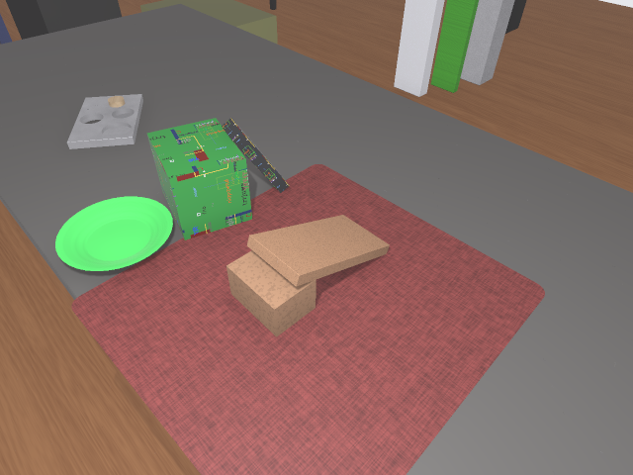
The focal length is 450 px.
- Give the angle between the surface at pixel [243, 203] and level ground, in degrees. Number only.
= 90
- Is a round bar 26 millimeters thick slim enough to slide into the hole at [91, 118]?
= Yes
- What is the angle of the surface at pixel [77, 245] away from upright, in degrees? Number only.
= 63
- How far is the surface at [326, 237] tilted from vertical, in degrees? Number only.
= 69
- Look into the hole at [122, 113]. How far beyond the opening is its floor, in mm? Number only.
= 12
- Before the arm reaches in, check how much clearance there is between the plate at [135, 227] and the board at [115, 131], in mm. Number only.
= 188
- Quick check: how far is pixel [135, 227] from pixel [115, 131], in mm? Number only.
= 290
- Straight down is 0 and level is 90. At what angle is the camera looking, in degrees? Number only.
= 47
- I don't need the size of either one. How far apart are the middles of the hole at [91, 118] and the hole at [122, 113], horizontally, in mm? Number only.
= 58
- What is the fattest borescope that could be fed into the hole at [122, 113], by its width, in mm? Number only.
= 42
